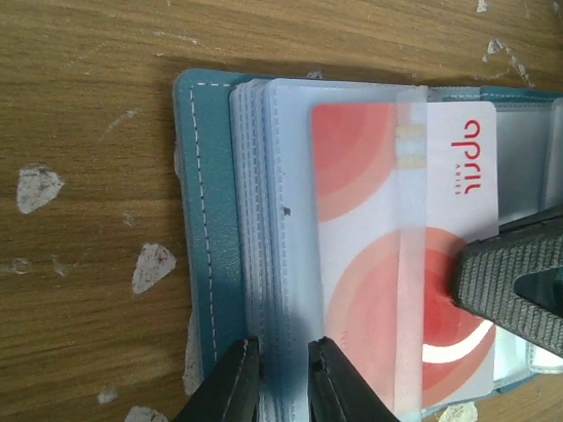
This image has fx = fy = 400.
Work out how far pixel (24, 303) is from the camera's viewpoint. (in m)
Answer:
0.076
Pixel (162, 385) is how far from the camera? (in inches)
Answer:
3.5
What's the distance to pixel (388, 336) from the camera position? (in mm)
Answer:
105
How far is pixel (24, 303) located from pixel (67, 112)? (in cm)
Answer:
3.8
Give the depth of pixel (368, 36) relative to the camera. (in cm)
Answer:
11.8
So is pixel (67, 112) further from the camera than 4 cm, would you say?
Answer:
yep
